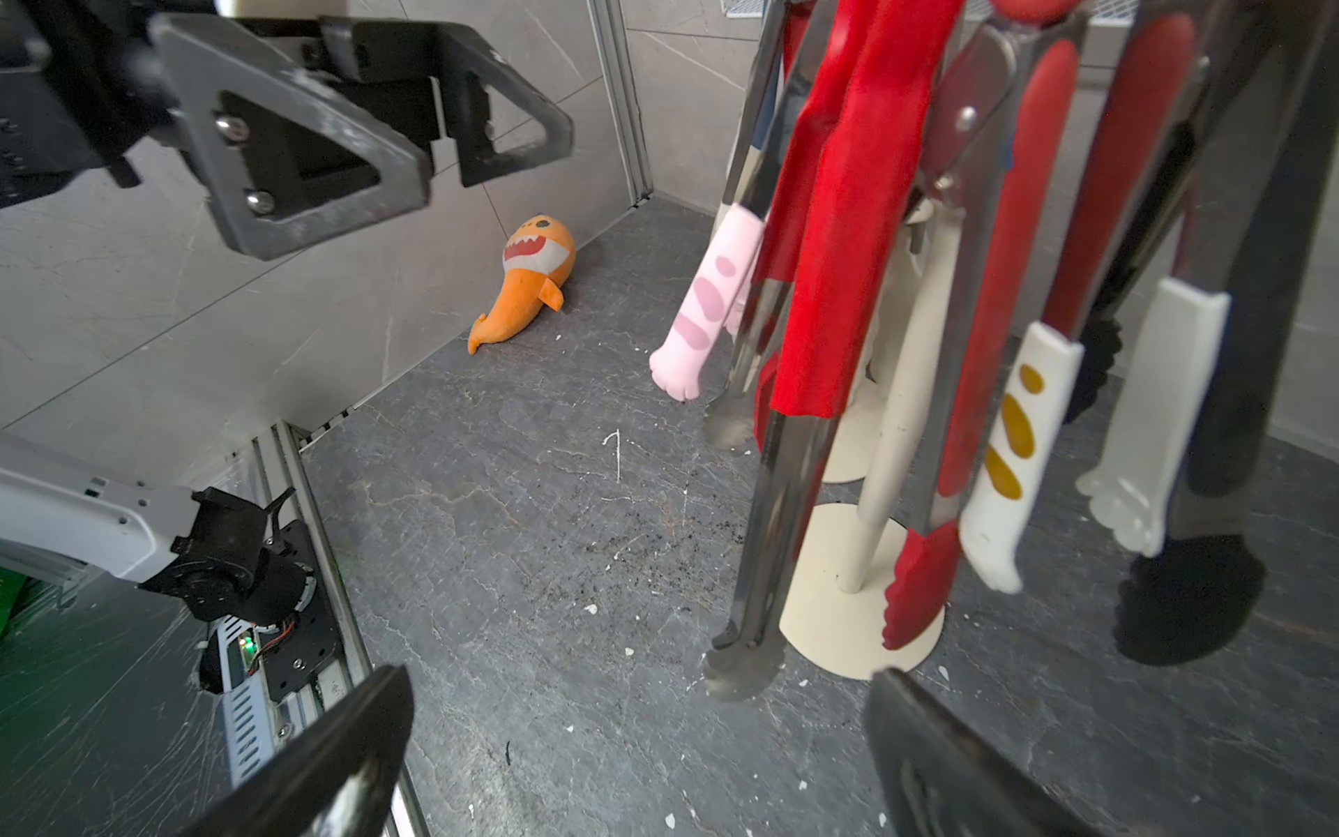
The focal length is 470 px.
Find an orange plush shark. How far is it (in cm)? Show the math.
Location: (541, 248)
Edges: (507, 338), (557, 221)
Span in the image = sqrt((557 - 507)^2 + (338 - 221)^2) = 127 px
Actual span ≈ 17.8 cm
Depth = focal length * actual span / span in the image = 470 * 17.8 / 127 = 65.9 cm
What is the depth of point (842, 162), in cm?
11.3
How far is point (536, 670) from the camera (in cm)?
41.7
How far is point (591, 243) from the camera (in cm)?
80.5
